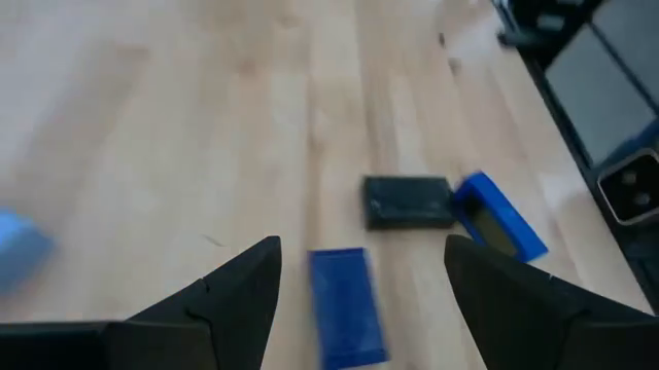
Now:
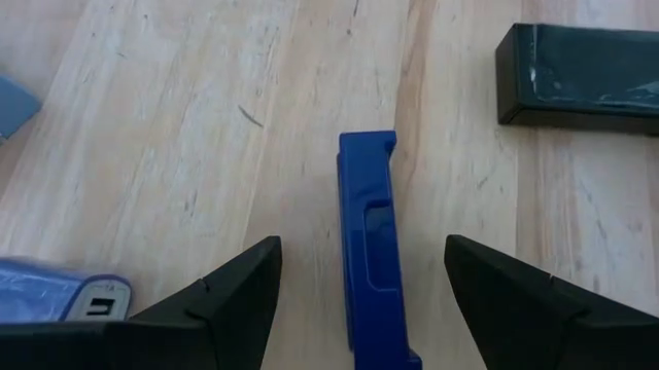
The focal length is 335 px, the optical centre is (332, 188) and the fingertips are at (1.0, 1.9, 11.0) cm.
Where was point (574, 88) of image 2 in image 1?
[395, 209]
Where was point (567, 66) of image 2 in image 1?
[390, 197]
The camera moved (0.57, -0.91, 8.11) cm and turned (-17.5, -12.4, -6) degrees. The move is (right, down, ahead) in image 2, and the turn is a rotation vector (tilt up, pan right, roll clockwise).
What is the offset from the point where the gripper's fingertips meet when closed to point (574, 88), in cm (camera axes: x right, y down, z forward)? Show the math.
Match in image 1: (395, 209)
Lens distortion: small
Corrected for the turn = (395, 209) rotated by (17.5, 12.4, 6) degrees = (481, 114)
Shift in x = 481 - 574 = -93 px
Pixels from centre = 481 - 332 = 149 px
Depth = (focal length × move right - pixels from centre × move ahead) / shift = (335 × 0.57 - 149 × 8.11) / (-93) = (190.95 - 1208.39) / (-93) = -1017.44 / (-93) = 10.9 cm
Right of the camera ≈ 8.0 cm
Down from the camera ≈ -3.3 cm
Offset = (right, down, depth) - fingertips = (8.0, -3.3, 10.9) - (1.0, 1.9, 11.0) = (7.0, -5.2, -0.1) cm
Between the fingers? no
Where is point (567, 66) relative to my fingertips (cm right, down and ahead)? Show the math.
Match in image 1: (390, 197)
Lens distortion: small
Corrected for the turn = (390, 197) rotated by (17.5, 12.4, 6) degrees = (477, 100)
Shift in x = 477 - 567 = -90 px
Pixels from centre = 477 - 332 = 145 px
Depth = (focal length × move right - pixels from centre × move ahead) / shift = (335 × 0.57 - 145 × 8.11) / (-90) = (190.95 - 1175.95) / (-90) = -985 / (-90) = 10.9 cm
Right of the camera ≈ 7.8 cm
Down from the camera ≈ -4.1 cm
Offset = (right, down, depth) - fingertips = (7.8, -4.1, 10.9) - (1.0, 1.9, 11.0) = (6.8, -6.0, -0.1) cm
Between the fingers? no
